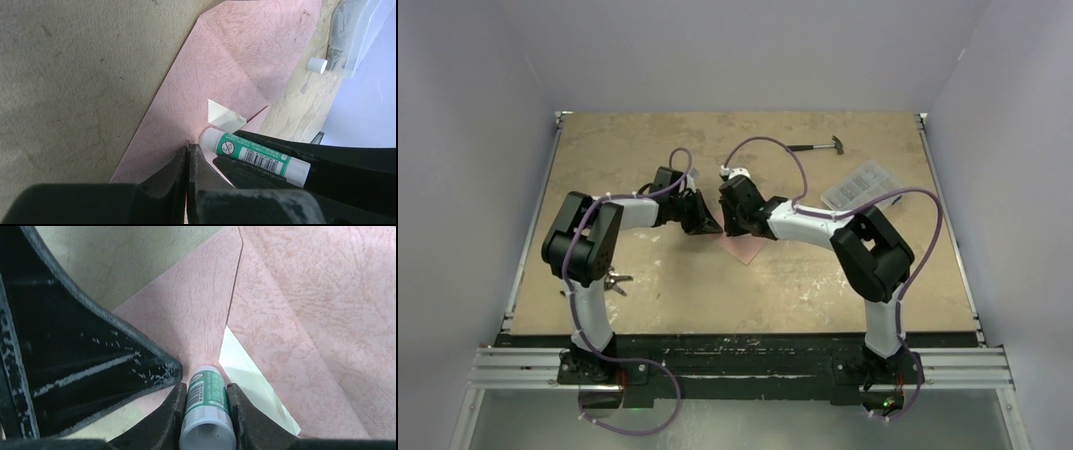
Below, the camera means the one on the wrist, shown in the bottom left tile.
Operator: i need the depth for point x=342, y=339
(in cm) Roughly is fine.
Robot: 15 cm.
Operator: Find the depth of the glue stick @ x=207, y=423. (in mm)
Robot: 97 mm.
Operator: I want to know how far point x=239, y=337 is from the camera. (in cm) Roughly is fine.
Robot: 16 cm.
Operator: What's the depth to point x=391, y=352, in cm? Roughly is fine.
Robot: 15 cm.
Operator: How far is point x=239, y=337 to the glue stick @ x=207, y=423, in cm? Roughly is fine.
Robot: 7 cm.
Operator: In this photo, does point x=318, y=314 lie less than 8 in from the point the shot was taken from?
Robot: Yes.
